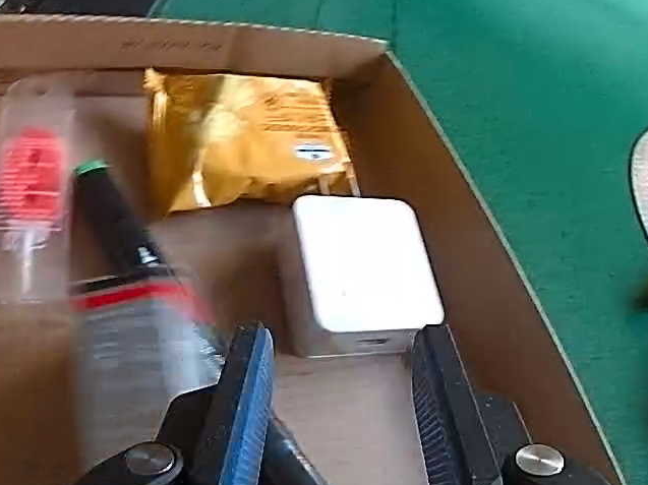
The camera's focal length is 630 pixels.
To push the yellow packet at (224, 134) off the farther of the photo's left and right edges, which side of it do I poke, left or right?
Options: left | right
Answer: left
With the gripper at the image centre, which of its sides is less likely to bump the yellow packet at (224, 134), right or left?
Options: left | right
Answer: right
